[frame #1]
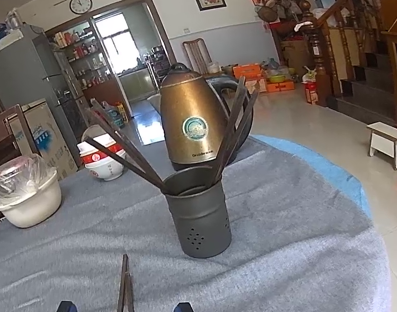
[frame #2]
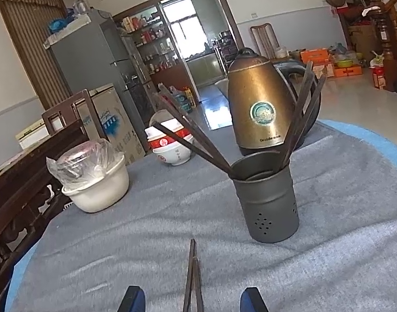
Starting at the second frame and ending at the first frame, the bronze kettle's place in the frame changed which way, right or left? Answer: left
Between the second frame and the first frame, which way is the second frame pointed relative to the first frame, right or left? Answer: left
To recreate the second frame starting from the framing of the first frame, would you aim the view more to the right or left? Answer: left
